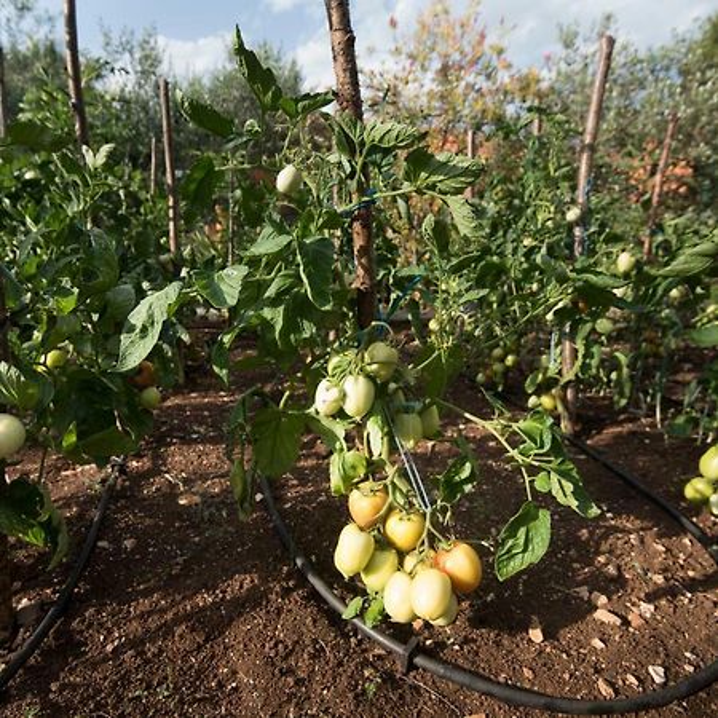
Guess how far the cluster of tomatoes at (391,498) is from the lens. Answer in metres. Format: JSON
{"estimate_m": 1.13}
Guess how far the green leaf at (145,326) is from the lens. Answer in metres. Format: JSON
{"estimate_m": 1.04}
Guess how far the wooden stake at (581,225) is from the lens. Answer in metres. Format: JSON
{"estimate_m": 2.18}
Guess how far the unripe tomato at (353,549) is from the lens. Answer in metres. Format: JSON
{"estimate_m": 1.12}
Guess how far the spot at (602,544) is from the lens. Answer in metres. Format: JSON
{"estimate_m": 1.77}
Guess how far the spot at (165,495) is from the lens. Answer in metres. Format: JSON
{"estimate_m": 1.96}
